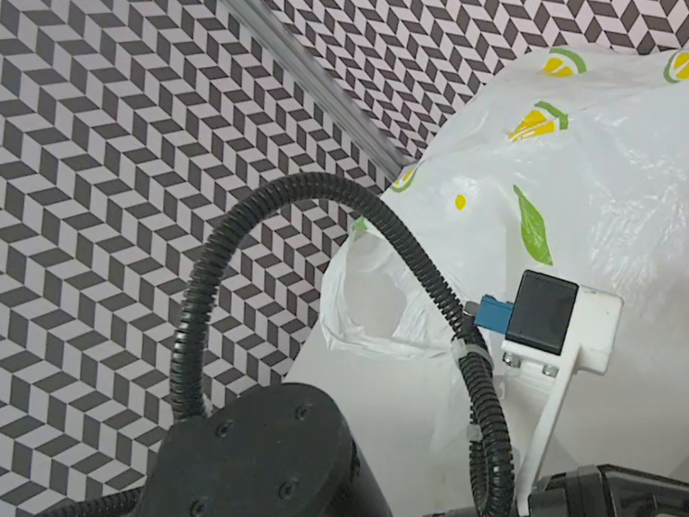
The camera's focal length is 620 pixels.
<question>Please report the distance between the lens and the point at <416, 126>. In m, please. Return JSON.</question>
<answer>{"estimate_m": 0.906}</answer>
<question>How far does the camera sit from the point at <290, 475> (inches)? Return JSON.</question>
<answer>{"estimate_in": 7.7}</answer>
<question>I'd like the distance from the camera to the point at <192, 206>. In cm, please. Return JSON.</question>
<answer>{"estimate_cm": 86.1}</answer>
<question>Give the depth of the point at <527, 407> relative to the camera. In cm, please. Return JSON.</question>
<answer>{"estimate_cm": 25.3}</answer>
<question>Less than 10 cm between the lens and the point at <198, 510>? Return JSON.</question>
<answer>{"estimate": false}</answer>
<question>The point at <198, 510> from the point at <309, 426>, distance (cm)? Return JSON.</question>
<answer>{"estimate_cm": 3.6}</answer>
